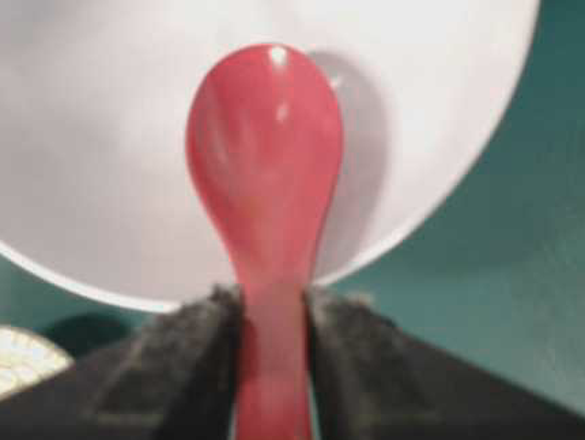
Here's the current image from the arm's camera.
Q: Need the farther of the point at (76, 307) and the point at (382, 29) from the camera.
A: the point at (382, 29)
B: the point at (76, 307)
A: B
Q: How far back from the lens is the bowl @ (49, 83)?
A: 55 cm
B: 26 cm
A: B
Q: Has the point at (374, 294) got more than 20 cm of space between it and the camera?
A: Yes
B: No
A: A
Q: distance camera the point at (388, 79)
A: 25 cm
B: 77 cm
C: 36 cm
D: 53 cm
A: A
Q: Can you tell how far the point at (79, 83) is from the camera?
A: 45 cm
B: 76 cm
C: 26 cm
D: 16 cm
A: C
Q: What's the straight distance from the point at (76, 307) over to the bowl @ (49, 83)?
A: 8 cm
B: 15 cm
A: A
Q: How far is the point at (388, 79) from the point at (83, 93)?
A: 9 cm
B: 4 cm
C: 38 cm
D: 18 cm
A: A
